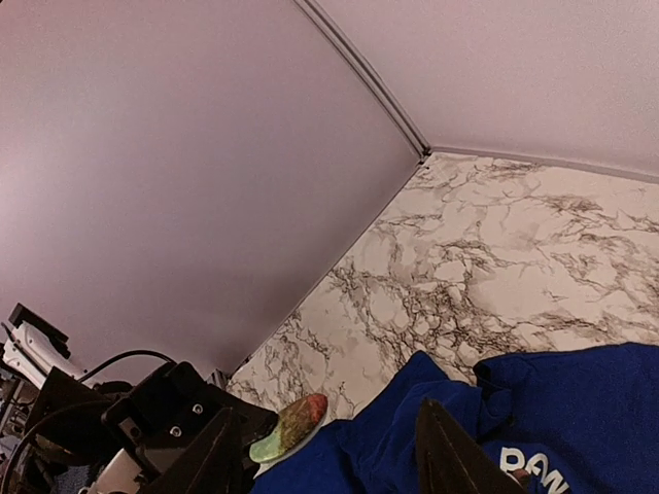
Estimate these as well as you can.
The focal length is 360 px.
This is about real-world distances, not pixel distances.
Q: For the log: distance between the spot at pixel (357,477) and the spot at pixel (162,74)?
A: 728 mm
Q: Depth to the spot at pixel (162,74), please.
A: 578 mm
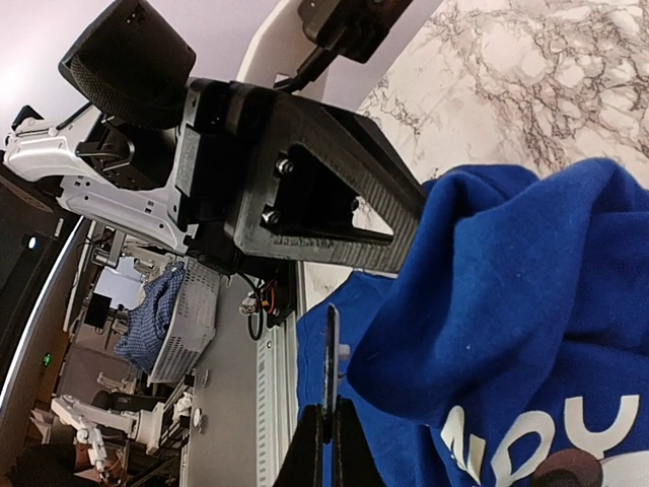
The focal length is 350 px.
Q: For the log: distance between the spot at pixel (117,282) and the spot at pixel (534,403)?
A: 4110 mm
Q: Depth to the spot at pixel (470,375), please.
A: 85 mm
